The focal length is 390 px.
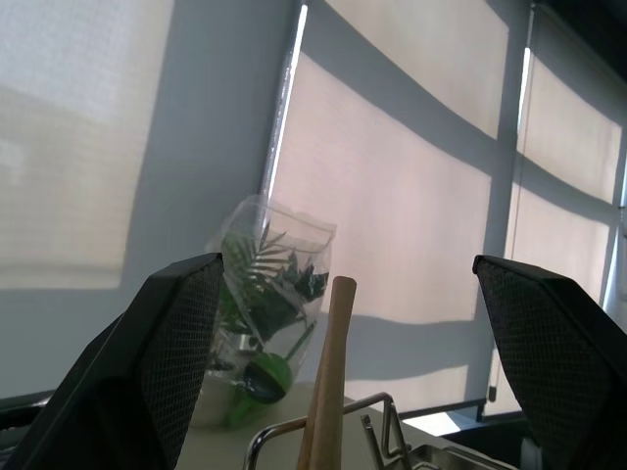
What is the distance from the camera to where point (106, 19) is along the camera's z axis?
739mm

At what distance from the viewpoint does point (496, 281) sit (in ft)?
0.314

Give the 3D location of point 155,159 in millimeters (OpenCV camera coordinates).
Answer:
(-326, -157, 789)

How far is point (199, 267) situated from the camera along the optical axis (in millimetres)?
88

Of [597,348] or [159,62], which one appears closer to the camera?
[597,348]

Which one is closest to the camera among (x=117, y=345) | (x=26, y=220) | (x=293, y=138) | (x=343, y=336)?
(x=117, y=345)

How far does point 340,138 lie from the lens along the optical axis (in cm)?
112.7

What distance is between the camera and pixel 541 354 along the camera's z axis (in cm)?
7.4

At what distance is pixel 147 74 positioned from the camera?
783 millimetres

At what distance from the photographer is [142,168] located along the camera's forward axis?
0.774m

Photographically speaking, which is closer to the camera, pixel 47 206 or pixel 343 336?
pixel 343 336

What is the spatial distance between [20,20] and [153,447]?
854 millimetres

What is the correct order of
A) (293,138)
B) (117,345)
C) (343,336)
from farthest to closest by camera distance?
1. (293,138)
2. (343,336)
3. (117,345)

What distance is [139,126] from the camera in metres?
0.774

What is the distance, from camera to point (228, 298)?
51.5 centimetres

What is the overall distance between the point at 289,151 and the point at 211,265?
37.95 inches

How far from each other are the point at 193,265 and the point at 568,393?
7.8 centimetres

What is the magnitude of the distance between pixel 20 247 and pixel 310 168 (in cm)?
67.7

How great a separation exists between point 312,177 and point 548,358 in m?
1.018

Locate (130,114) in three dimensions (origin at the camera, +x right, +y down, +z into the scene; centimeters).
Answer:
(-36.5, -24.2, 76.4)

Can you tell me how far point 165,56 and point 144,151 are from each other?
0.210m

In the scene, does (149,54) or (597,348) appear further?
(149,54)

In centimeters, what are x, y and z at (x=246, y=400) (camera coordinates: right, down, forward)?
(-9.0, 22.2, 51.2)
